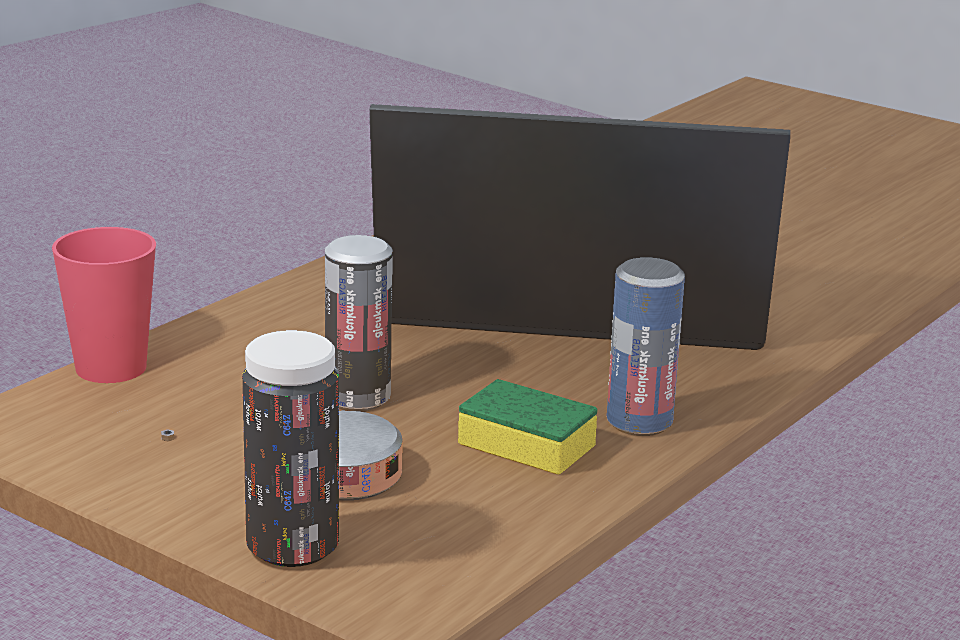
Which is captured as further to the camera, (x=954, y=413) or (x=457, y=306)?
(x=954, y=413)

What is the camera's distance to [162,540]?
1.304 metres

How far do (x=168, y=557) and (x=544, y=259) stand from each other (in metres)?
0.462

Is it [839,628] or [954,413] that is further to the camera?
[954,413]

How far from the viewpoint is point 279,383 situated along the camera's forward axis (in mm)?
1217

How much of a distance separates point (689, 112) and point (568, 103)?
2.227 metres

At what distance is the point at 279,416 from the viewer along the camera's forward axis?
1.224 metres

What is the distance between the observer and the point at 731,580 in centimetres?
252.1

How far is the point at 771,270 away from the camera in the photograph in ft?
5.170

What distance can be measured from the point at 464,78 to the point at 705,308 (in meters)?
3.115

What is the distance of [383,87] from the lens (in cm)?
456.5

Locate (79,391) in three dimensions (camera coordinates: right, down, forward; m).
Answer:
(-0.325, 0.058, 1.514)

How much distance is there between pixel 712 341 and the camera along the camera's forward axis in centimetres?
162.7

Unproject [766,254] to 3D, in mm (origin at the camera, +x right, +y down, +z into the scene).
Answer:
(241, -55, 1567)

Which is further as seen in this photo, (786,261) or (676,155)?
(786,261)

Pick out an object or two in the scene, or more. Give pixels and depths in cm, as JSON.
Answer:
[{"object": "jar", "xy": [291, 448], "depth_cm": 123.4}, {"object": "laptop", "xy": [573, 217], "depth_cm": 156.6}]

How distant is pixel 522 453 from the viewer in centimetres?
141.8

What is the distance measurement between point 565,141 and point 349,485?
35.6 cm
